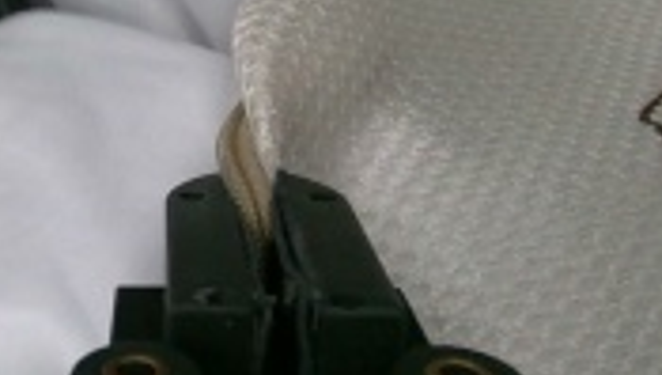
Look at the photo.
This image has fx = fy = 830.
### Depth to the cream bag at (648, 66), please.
around 208 mm

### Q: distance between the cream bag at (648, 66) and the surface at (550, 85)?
around 26 mm

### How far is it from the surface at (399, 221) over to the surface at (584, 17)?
around 76 mm

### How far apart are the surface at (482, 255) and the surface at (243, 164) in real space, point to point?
around 69 mm

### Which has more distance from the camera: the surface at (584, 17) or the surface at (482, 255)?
the surface at (584, 17)

